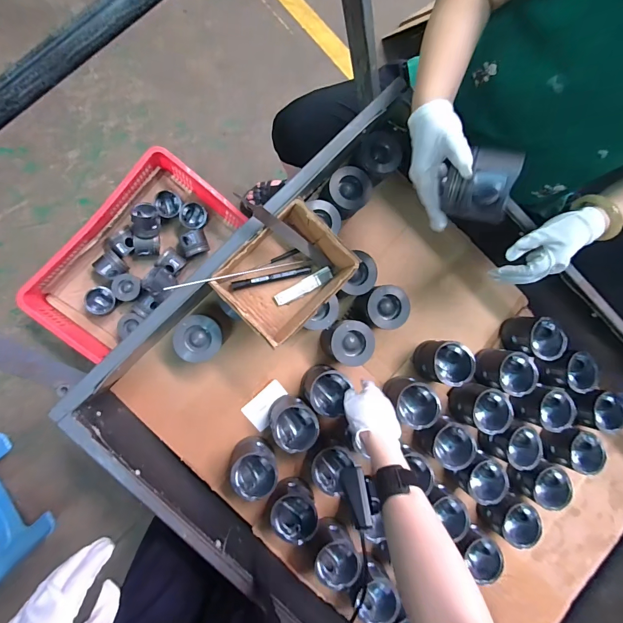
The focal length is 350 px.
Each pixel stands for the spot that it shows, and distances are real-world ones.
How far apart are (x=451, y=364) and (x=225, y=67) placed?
3.836 ft

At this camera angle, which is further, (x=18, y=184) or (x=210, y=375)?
(x=18, y=184)

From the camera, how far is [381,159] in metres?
0.682

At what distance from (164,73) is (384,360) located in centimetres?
115.6

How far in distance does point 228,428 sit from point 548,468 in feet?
2.117

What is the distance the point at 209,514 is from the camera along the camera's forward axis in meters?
0.660

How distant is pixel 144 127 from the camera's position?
110.9 cm

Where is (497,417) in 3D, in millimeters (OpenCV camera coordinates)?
(351, 201, 732)

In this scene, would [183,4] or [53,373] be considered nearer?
[53,373]

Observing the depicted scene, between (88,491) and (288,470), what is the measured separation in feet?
2.707

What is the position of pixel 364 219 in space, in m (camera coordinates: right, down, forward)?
(0.104, -0.195, 0.736)

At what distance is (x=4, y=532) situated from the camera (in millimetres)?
879

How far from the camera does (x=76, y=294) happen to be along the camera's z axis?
1.039m

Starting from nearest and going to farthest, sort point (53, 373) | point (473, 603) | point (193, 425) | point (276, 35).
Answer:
point (473, 603) < point (53, 373) < point (193, 425) < point (276, 35)

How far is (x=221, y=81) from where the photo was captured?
1.145 m

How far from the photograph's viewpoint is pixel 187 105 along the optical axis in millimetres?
1119

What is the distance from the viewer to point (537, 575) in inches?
32.57

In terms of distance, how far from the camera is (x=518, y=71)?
1.796ft

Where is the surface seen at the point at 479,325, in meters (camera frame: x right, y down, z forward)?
(0.360, 0.026, 0.813)

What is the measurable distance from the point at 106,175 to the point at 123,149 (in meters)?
0.106

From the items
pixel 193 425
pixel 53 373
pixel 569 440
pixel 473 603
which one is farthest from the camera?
pixel 569 440

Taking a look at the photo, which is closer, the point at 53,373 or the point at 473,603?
the point at 473,603

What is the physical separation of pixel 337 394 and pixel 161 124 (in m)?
1.067
